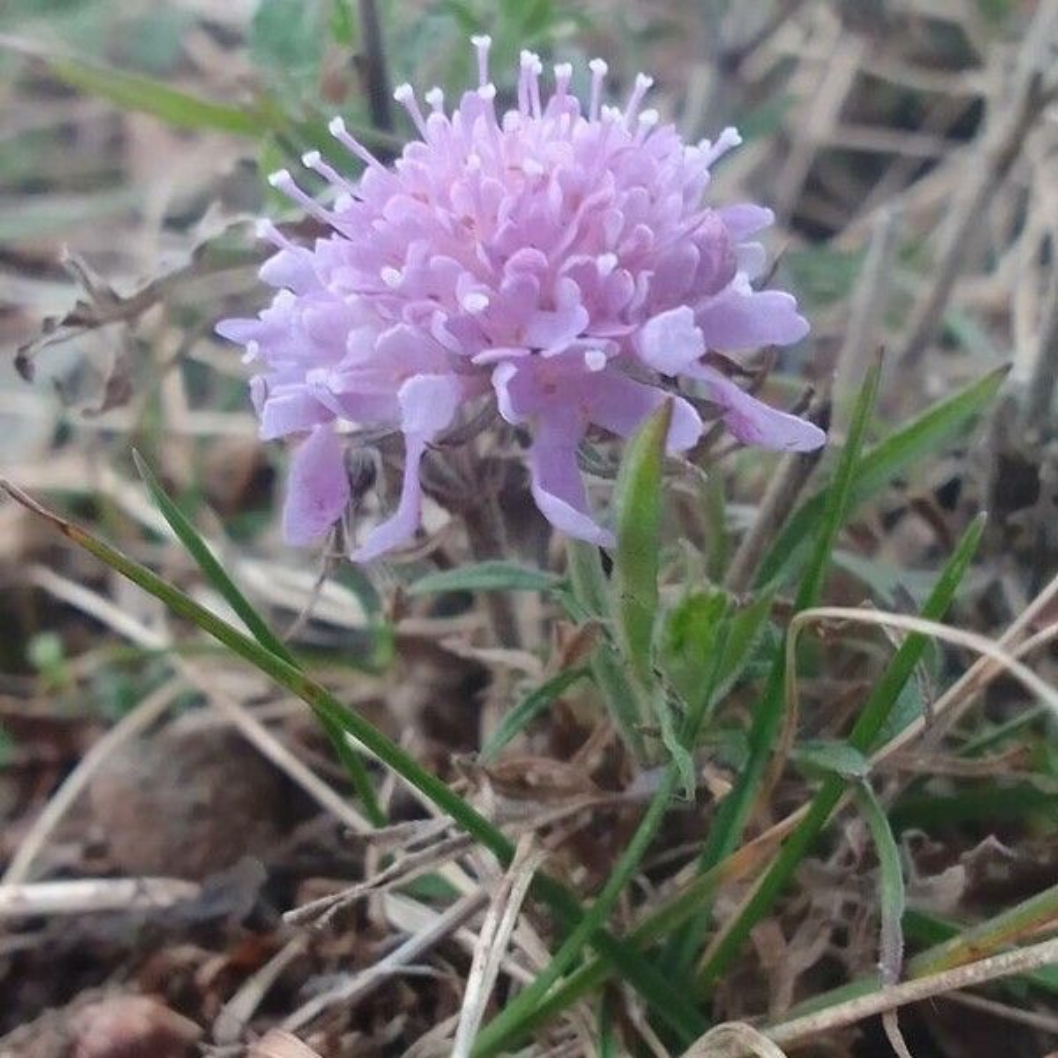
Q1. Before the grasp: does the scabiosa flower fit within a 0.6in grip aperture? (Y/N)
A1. N

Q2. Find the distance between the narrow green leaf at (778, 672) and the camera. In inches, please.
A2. approximately 5.9in

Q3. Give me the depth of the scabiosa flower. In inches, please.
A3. approximately 5.3in

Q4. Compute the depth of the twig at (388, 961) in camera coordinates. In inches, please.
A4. approximately 6.2in

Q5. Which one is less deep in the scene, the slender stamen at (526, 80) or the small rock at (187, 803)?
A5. the slender stamen

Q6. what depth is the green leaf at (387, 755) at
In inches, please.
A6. approximately 5.6in

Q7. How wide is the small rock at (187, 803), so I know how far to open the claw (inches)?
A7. approximately 0.6in

